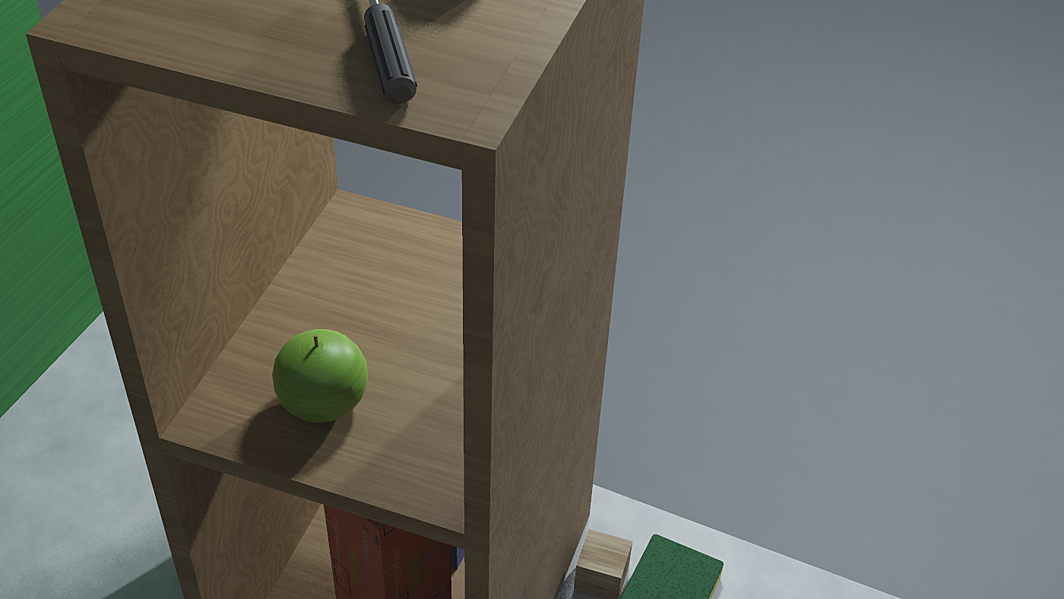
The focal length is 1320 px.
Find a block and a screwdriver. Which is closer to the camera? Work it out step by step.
Block: pixel (603, 565), depth ~ 117.2 cm
Screwdriver: pixel (389, 53), depth ~ 64.1 cm
Comparison: 64.1 < 117.2
Answer: screwdriver
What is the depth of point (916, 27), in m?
3.409
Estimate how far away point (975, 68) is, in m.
3.289
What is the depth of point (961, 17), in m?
3.452
